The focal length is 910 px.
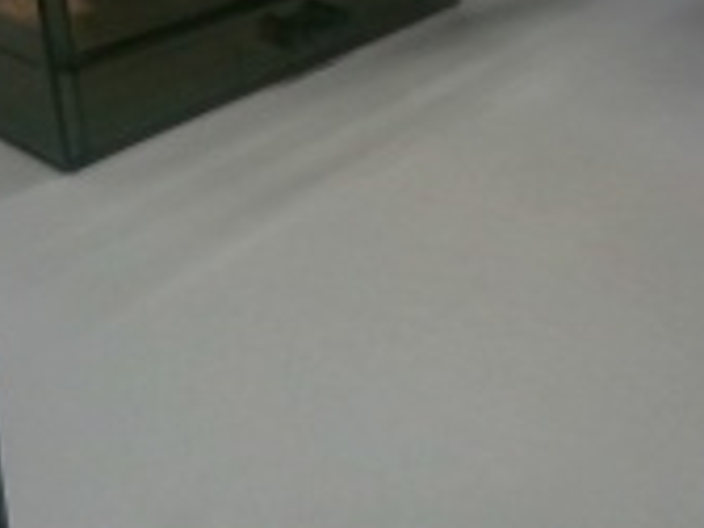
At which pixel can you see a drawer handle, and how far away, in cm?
(308,23), 36.7 cm

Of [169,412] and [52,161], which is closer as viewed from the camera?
[169,412]

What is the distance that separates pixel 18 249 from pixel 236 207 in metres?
0.07

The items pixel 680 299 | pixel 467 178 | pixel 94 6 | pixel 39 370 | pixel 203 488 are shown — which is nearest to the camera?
pixel 203 488

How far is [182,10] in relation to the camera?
31.2cm

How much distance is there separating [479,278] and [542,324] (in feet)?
0.08

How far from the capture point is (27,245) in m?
0.27

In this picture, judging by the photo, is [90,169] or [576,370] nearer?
[576,370]

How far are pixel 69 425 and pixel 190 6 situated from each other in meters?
0.16

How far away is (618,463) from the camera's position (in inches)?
8.16

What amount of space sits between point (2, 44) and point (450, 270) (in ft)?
0.51

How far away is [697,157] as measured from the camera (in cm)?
33.5

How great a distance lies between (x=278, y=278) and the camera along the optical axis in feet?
0.85

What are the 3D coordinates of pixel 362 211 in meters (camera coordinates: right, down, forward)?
(0.003, -0.016, 0.291)

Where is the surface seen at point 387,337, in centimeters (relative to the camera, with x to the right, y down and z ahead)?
(1.0, 2.0, 24.1)

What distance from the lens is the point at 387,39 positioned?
1.333ft

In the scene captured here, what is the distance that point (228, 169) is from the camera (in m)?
0.31

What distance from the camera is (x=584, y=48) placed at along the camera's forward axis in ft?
1.36
